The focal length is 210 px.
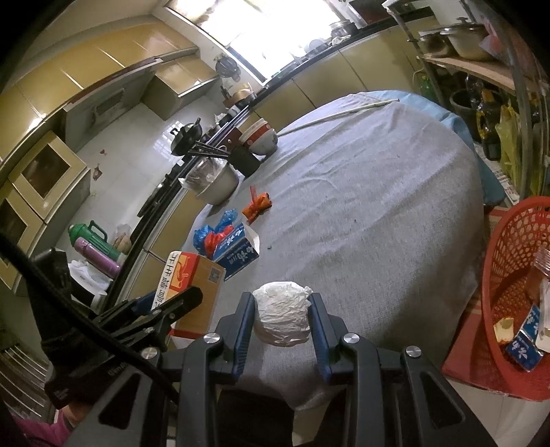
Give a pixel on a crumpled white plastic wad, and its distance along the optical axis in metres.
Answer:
(282, 315), 0.104 metres

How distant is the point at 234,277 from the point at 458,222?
1.148ft

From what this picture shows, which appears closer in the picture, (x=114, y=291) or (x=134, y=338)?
(x=134, y=338)

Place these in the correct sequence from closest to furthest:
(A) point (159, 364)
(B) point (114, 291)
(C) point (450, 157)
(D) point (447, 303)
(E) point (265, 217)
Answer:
(A) point (159, 364)
(D) point (447, 303)
(C) point (450, 157)
(E) point (265, 217)
(B) point (114, 291)

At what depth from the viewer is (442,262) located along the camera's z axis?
6.01 inches

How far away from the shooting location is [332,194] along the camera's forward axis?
31.9 centimetres

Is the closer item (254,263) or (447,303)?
(447,303)

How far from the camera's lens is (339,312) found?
7.83 inches

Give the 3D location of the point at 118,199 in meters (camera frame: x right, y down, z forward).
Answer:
(-1.073, -0.288, 1.099)

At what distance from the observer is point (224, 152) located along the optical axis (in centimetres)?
67.0

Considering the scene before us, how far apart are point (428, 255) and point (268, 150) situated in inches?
24.40

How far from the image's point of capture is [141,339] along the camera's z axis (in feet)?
0.344

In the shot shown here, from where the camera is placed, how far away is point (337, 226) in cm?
27.2

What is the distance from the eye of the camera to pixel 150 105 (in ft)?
4.312

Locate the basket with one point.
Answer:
(498, 261)

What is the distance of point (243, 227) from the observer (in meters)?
0.379

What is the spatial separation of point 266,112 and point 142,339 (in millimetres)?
1791

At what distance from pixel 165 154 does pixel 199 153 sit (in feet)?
3.733

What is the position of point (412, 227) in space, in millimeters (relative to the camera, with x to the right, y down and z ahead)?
(139, -16, 188)
